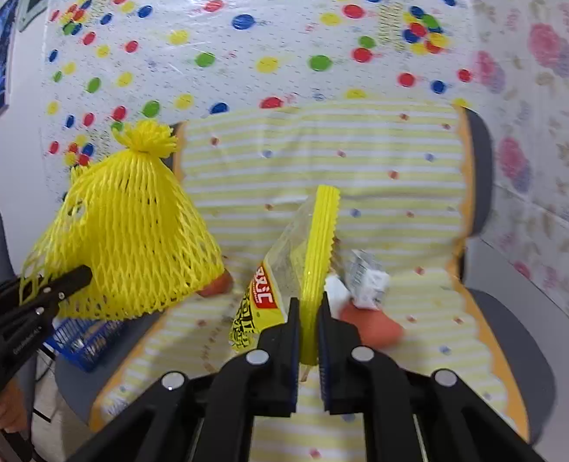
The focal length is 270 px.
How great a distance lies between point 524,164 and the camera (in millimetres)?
435

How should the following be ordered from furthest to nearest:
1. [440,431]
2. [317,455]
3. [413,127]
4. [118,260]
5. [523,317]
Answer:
[523,317], [413,127], [317,455], [118,260], [440,431]

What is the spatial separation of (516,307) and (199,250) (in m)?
0.76

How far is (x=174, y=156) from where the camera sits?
512 millimetres

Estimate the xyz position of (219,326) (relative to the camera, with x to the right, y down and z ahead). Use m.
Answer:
(-0.111, 0.159, 0.423)

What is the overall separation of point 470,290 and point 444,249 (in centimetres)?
9.8

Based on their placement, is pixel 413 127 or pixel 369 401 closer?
pixel 369 401

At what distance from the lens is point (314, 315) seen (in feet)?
0.36

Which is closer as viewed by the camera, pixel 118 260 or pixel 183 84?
pixel 118 260

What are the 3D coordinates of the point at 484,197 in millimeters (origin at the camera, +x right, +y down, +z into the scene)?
(366, -67, 391)

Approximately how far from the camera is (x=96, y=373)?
319mm

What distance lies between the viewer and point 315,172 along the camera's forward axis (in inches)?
17.67

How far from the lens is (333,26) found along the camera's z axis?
0.49 metres

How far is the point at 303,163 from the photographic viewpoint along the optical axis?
0.45 metres

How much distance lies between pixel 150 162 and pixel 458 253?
531mm

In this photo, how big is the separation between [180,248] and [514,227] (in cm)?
73.7

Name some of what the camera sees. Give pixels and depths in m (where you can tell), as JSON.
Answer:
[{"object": "crumpled white paper scrap", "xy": [366, 279], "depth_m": 0.392}, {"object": "grey chair", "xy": [519, 338], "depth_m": 0.264}, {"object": "yellow snack wrapper", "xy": [301, 268]}]

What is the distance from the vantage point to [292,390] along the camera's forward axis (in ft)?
0.21
